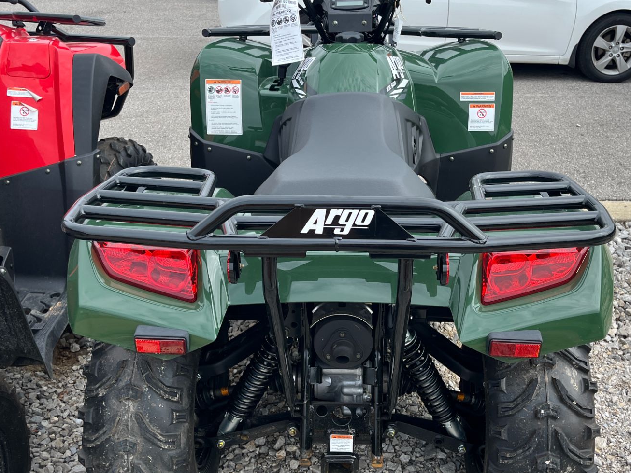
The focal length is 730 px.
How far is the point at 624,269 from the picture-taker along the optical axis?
4.25 m

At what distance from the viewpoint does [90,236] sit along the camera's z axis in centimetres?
163

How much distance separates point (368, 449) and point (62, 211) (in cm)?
176

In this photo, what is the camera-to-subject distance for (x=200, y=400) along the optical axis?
8.06ft

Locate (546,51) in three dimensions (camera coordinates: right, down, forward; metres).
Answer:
(2.47, -1.98, 7.72)

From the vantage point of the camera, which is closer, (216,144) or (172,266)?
(172,266)

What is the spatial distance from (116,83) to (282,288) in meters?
2.25

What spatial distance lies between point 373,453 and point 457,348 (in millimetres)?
458

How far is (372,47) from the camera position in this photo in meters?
2.91

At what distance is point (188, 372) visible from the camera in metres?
2.17

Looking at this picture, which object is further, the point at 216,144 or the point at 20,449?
the point at 216,144

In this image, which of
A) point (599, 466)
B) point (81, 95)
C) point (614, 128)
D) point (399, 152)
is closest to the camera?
point (399, 152)

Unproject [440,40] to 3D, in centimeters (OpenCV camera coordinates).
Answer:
(130, -203, 754)

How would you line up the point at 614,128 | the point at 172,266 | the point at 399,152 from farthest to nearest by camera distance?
the point at 614,128
the point at 399,152
the point at 172,266

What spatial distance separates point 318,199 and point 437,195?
214cm

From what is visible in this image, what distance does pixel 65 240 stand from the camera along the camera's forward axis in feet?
11.1

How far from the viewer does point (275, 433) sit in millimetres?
2516

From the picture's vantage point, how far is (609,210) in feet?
15.7

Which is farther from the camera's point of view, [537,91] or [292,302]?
[537,91]

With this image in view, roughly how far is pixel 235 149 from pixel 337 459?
1.75 metres

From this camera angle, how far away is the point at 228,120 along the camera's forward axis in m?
3.48

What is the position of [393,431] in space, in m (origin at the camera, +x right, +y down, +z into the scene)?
(0.25, 0.63, 2.32)

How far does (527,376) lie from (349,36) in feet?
5.59
